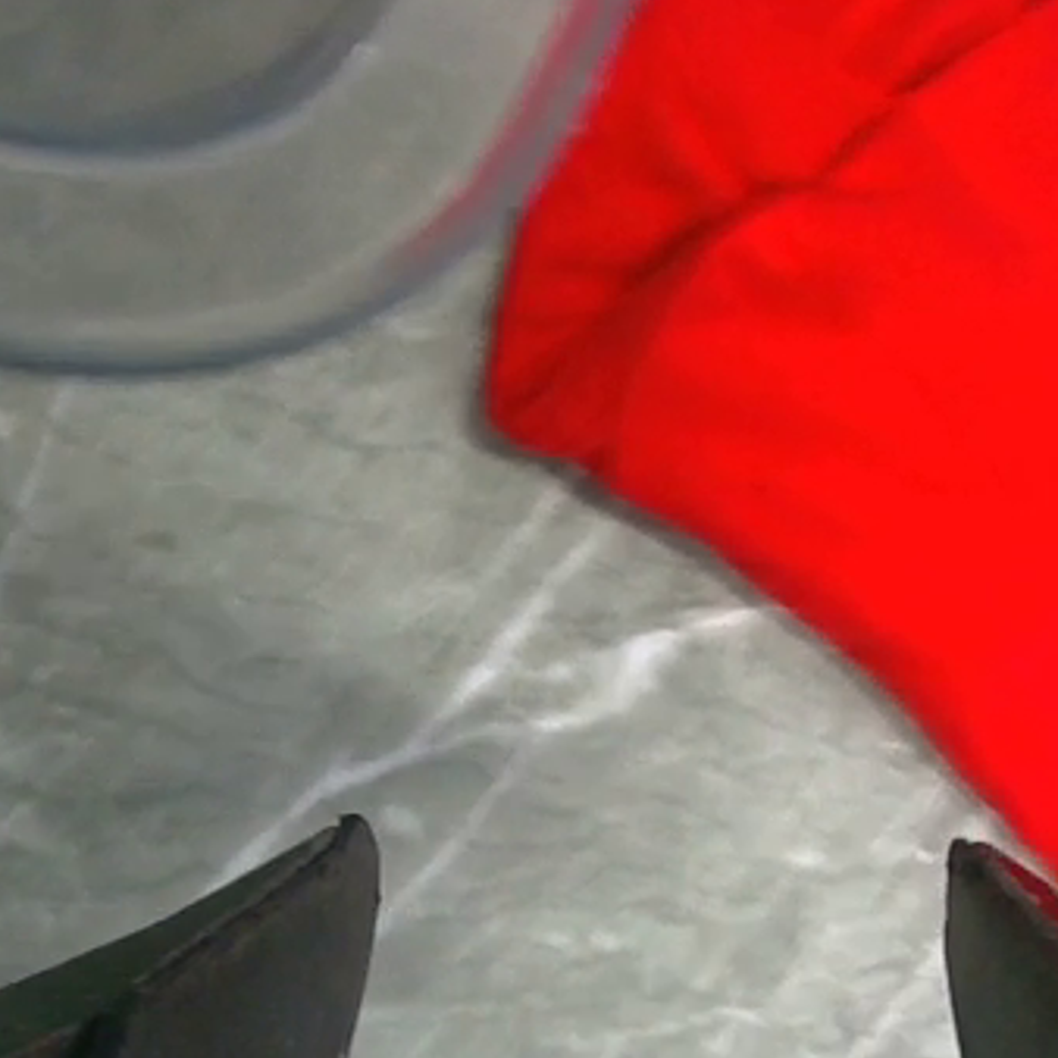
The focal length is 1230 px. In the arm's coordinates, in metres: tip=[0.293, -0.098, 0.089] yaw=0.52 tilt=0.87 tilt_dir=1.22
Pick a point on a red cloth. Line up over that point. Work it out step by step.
Red cloth: pixel (931, 270)
Where the gripper would land: (359, 694)
Offset right in the picture ≈ 0.119 m
Offset up in the picture ≈ 0.067 m
Picture right, in the arm's axes = (cos(yaw), sin(yaw)) = (cos(0.52), sin(0.52)) = (0.868, 0.497)
Picture up, in the arm's axes = (-sin(yaw), cos(yaw)) = (-0.497, 0.868)
Move = offset right × picture right + offset up × picture up = 0.119 × (0.868, 0.497) + 0.067 × (-0.497, 0.868) = (0.070, 0.117) m
Goal = tip + move = (0.293, -0.098) + (0.070, 0.117) = (0.363, 0.019) m
Length of the move = √(0.070² + 0.117²) = 0.136 m
Lined up already (within 0.02 m)? 0.136 ≥ 0.02, so no
